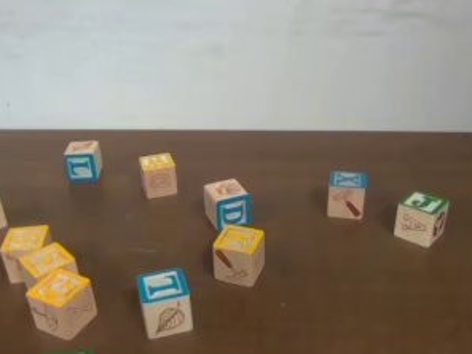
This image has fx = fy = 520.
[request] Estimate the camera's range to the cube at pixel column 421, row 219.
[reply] Its depth is about 41.3 cm.
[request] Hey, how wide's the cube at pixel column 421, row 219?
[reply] About 3.9 cm, judging by the image.
